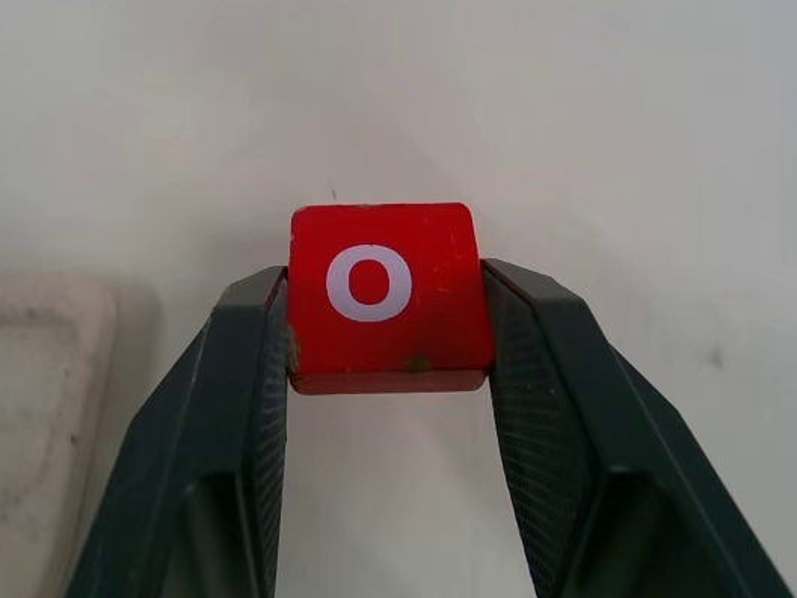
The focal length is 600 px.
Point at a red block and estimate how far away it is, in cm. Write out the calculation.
Position in the image: (385, 299)
Edge pixels: (387, 205), (392, 390)
Span in the image = sqrt((392 - 387)**2 + (390 - 205)**2) = 185 px
Actual span ~ 3.1 cm
Distance from the camera = focal length * actual span / span in the image = 600 * 3.1 / 185 = 10.1 cm
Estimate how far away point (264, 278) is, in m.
0.09
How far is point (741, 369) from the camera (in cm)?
12.5
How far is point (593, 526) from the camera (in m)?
0.06
